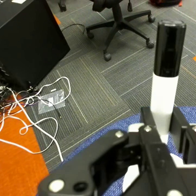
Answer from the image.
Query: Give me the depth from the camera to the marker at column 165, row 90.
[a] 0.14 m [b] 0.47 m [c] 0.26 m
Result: a
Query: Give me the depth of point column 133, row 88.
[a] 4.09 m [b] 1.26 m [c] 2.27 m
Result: b
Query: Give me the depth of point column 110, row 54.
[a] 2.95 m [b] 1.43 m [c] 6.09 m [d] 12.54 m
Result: b
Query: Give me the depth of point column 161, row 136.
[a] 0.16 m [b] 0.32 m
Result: a
